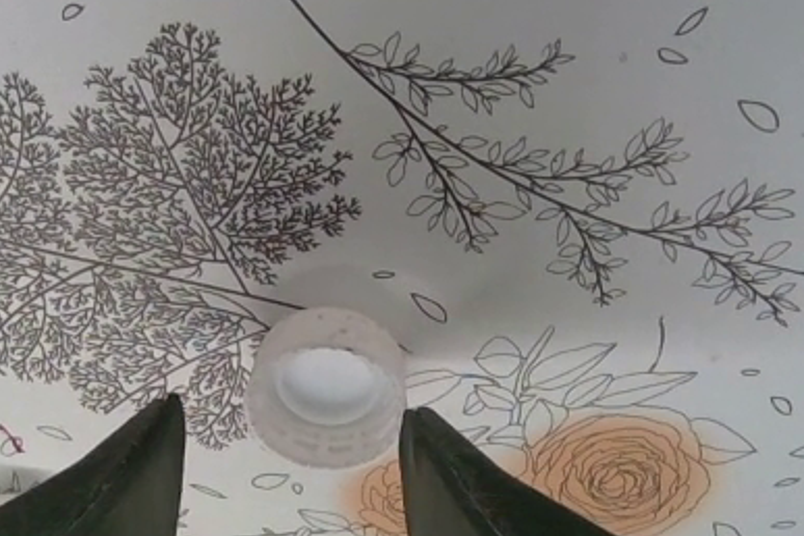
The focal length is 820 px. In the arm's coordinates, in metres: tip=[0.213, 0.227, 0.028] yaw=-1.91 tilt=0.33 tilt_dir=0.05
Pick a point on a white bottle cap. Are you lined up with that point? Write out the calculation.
White bottle cap: pixel (327, 387)
Going straight down, the gripper lands at: (297, 384)
Offset right in the image ≈ 0.006 m
Offset up in the image ≈ 0.000 m
Image right, in the arm's axes = (cos(yaw), sin(yaw)) = (cos(-1.91), sin(-1.91)) = (-0.333, -0.943)
Image up, in the arm's axes = (-sin(yaw), cos(yaw)) = (0.943, -0.333)
Move = offset right × image right + offset up × image up = 0.006 × (-0.333, -0.943) + 0.000 × (0.943, -0.333) = (-0.002, -0.006) m
Target = tip + move = (0.213, 0.227) + (-0.002, -0.006) = (0.211, 0.221) m
Length of the move = √((-0.002)² + (-0.006)²) = 0.006 m
Lined up (within 0.02 m)? 0.006 < 0.02, so yes
